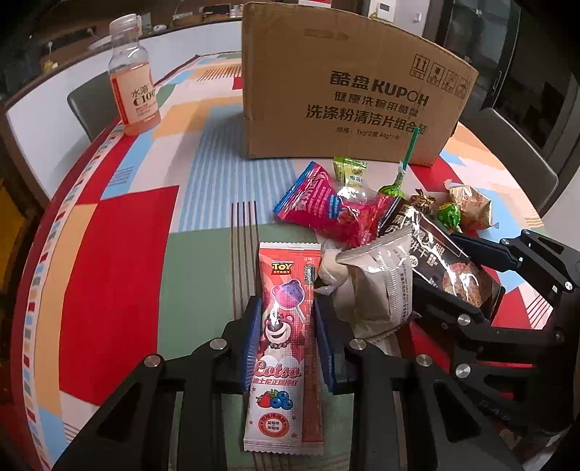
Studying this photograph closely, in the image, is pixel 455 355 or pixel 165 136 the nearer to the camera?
pixel 455 355

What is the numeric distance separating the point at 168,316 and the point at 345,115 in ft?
0.686

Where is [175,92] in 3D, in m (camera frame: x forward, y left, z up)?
(0.345, 0.236, 0.326)

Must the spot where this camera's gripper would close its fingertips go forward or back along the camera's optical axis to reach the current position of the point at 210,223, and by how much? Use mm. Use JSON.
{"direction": "forward", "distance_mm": 30}

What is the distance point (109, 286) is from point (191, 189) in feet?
0.355

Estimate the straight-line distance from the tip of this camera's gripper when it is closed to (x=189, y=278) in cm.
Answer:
6.6

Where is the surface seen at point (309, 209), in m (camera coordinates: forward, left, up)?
(0.148, -0.015, 0.024)

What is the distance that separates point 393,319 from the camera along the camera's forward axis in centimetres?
10.5

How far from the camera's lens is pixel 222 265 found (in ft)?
0.467

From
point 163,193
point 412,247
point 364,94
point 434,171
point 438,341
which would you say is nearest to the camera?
point 438,341

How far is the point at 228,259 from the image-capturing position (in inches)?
5.71

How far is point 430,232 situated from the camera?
0.422 feet

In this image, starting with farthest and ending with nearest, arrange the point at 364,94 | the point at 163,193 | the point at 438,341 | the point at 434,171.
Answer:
the point at 434,171
the point at 163,193
the point at 364,94
the point at 438,341

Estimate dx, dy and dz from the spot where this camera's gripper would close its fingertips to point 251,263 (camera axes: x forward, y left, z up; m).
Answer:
(0.014, 0.023, 0.023)

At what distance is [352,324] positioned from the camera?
0.404 feet

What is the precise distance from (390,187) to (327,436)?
0.585 feet

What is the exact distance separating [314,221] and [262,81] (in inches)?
4.57

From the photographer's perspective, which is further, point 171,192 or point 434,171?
point 434,171

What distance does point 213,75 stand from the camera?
42.1 centimetres

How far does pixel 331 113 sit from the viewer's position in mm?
167

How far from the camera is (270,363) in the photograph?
0.310 feet

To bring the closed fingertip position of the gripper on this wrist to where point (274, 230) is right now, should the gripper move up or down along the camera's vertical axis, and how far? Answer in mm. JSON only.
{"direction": "up", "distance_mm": 46}

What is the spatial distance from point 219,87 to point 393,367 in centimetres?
49.5

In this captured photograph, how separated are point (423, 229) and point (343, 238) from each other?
0.188ft

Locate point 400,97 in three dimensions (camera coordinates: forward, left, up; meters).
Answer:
(0.150, -0.103, 0.136)

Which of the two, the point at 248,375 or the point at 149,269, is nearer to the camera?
the point at 248,375

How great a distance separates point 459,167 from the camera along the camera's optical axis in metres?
0.257
